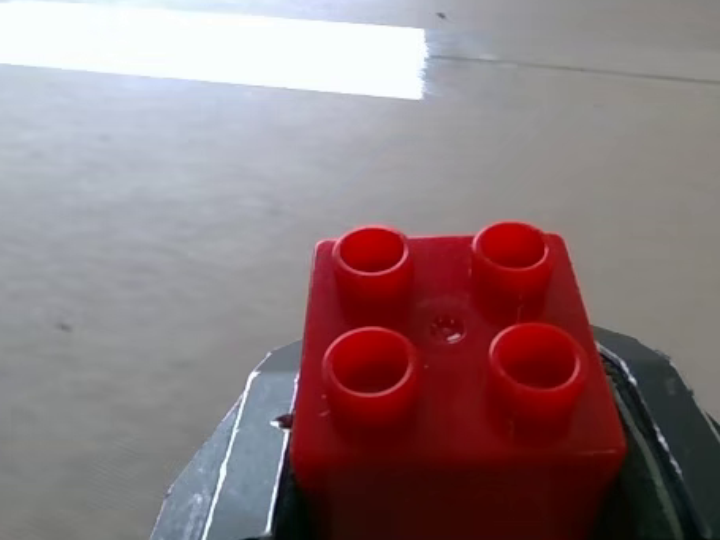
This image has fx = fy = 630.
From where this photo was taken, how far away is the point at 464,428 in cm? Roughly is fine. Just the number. 6
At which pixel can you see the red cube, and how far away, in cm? 447,409, 6 cm
